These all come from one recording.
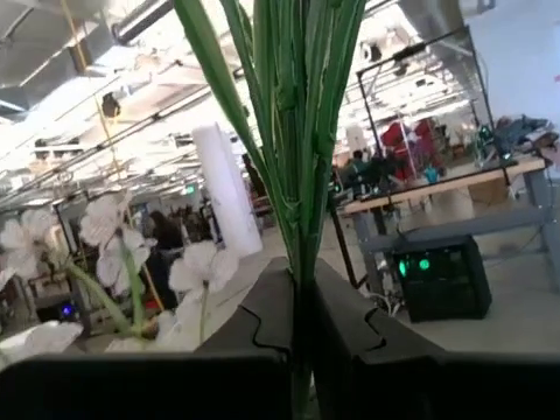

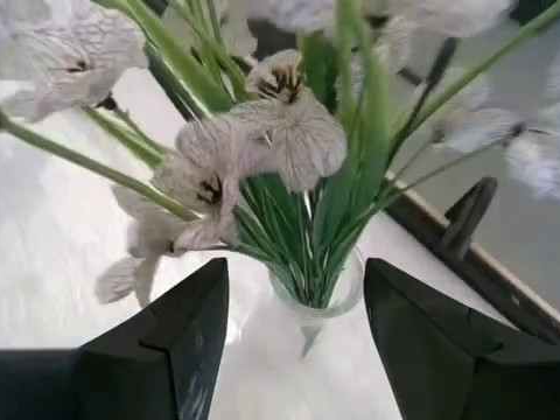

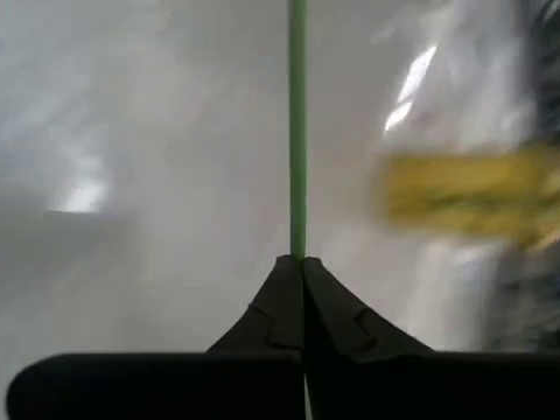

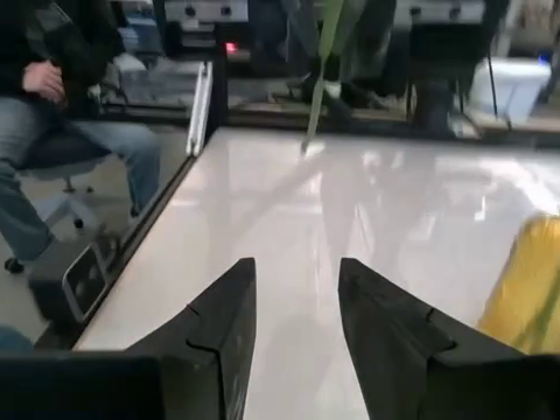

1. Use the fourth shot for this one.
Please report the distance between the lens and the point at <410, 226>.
0.41 metres
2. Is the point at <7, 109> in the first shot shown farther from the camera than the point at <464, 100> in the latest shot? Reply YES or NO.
YES
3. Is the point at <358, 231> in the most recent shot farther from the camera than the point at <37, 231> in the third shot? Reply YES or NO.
YES
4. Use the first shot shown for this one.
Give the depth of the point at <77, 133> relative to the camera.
4.38 metres
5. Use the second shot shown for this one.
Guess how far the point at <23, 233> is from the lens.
0.30 metres
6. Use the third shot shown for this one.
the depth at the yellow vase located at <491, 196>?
0.24 metres
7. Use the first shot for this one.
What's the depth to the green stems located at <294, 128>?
0.09 metres
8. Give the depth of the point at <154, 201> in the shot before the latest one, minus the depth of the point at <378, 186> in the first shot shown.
-2.96 metres
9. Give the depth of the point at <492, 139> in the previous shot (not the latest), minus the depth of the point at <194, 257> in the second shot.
0.14 metres
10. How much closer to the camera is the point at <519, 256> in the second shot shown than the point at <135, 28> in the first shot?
2.21 metres
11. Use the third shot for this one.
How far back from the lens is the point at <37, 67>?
0.10 metres
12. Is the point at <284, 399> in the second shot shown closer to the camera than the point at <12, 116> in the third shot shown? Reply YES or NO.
NO
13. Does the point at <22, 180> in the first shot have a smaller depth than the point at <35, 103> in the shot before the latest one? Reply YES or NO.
NO
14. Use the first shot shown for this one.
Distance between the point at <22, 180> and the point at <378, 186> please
4.04 metres
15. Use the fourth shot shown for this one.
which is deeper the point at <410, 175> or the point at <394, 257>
the point at <410, 175>
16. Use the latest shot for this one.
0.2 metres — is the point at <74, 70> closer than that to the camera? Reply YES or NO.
NO
